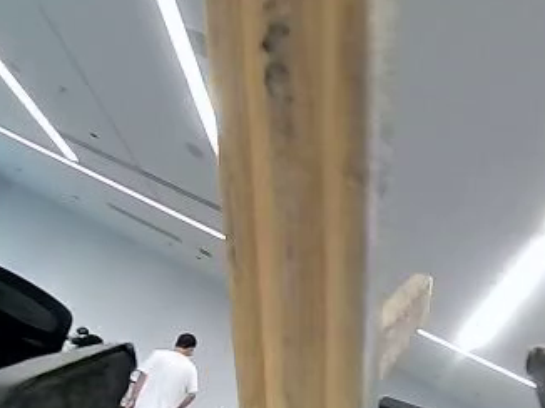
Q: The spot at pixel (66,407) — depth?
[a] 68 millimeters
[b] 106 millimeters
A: [a]
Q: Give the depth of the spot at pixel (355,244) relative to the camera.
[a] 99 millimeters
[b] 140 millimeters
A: [a]
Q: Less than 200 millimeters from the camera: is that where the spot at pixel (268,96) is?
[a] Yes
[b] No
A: [a]
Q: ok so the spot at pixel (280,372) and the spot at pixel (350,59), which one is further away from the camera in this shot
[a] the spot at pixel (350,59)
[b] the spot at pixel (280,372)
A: [b]
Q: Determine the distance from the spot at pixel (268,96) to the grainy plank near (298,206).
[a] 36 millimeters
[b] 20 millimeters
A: [b]
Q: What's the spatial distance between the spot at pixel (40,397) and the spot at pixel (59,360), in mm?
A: 11 millimeters
